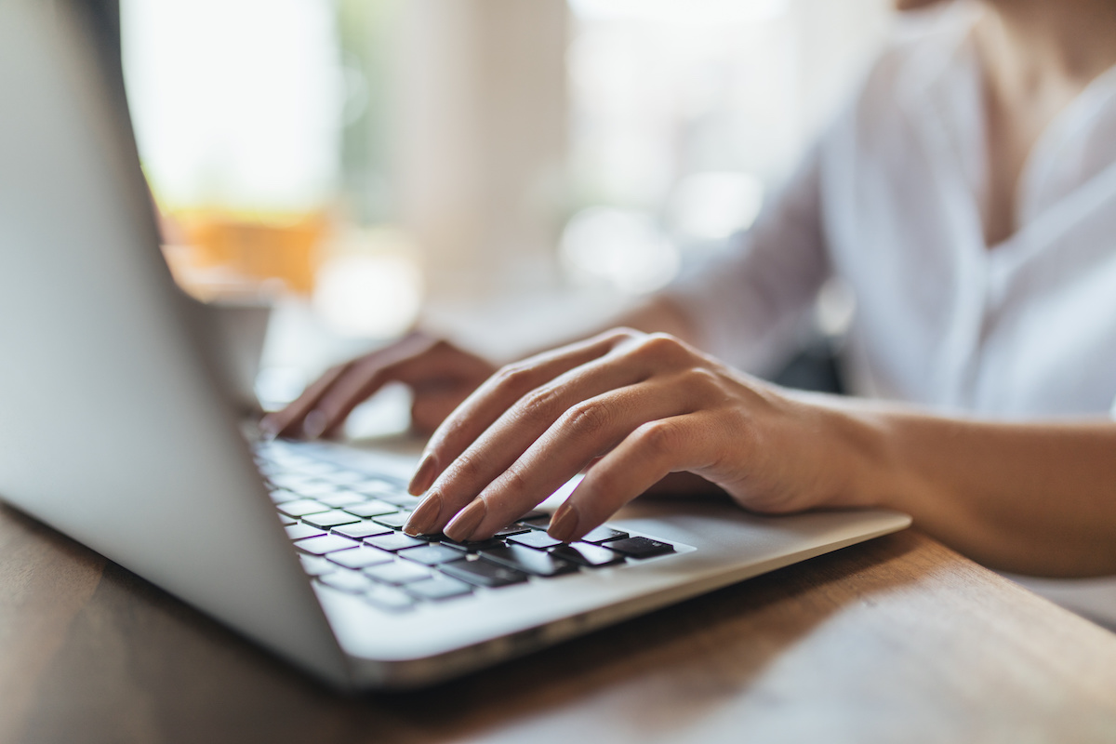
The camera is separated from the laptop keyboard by 30.3 cm.
